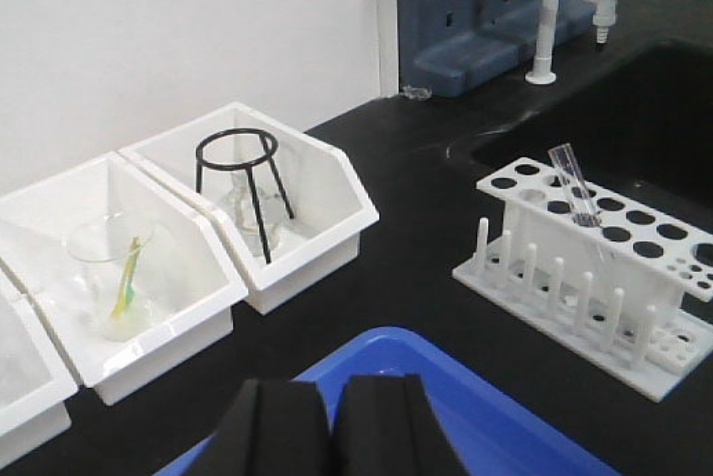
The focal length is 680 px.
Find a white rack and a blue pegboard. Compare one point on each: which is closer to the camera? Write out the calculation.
White rack: pixel (601, 287), depth ≈ 58.0 cm
Blue pegboard: pixel (466, 22), depth ≈ 104.4 cm
Compare the depths: 58.0 < 104.4
Closer: white rack
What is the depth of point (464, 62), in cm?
97.7
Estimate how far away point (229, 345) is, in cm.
63.0
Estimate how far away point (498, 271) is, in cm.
64.8
